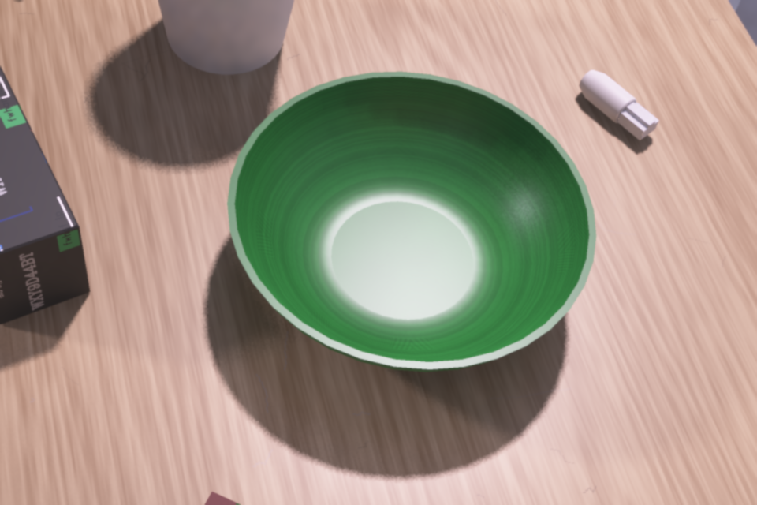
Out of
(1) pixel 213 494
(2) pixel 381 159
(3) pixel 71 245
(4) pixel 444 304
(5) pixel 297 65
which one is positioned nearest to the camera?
(1) pixel 213 494

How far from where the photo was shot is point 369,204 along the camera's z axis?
52.7 centimetres

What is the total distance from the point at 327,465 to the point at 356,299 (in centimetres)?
7.6

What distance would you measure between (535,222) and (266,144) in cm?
12.1

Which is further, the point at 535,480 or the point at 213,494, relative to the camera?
the point at 535,480

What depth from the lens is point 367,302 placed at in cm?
49.7

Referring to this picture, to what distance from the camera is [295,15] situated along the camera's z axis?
1.959ft

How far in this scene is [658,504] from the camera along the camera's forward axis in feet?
1.52

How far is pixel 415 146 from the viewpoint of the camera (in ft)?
1.76

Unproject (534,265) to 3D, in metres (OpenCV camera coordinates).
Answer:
(0.067, 0.006, 0.504)

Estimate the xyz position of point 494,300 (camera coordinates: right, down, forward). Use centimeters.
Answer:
(4.9, 2.0, 50.2)

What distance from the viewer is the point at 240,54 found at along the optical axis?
557 millimetres

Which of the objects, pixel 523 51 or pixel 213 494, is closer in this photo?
pixel 213 494

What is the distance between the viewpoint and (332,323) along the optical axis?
0.48 metres

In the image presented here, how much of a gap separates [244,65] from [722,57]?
0.815 feet

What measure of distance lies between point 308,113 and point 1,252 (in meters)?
0.15

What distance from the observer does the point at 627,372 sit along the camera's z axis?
49.6 centimetres

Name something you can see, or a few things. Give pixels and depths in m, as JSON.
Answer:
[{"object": "bowl", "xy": [412, 221], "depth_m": 0.525}]
